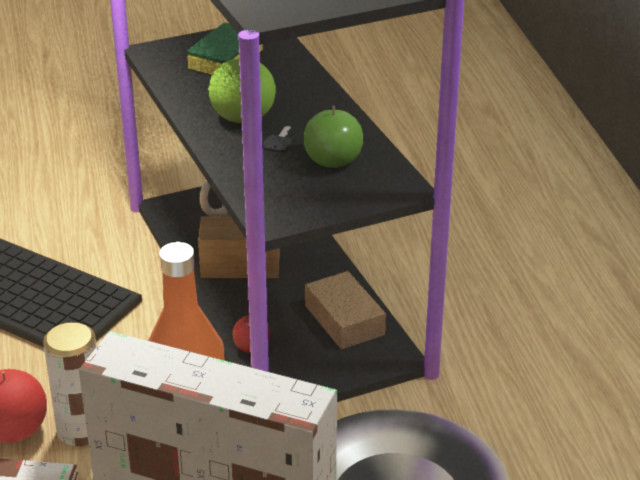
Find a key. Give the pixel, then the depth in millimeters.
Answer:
(278, 142), 1510 millimeters

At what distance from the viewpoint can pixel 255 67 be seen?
1.24 meters

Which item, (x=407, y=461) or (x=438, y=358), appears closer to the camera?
(x=407, y=461)

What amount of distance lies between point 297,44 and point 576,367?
519mm

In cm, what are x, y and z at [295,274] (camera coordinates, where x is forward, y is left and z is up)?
(170.2, 3.0, -4.3)

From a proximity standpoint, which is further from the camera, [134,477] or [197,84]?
[197,84]

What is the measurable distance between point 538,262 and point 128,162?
54.2 centimetres

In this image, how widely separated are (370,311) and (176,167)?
46.2cm

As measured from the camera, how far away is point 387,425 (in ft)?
4.85

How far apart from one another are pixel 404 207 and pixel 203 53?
36.4 centimetres

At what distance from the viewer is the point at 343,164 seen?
4.784 feet

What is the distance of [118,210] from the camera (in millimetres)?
1839

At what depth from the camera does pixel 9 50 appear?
220.9 cm

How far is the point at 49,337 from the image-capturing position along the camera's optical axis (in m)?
1.41

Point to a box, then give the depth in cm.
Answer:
[345, 310], 159.1 cm

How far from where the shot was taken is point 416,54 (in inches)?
86.51

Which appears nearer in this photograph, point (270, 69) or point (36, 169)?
point (270, 69)

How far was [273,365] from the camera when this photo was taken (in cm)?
156.3

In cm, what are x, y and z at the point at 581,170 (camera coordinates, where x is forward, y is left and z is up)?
(191.9, -36.4, 9.7)
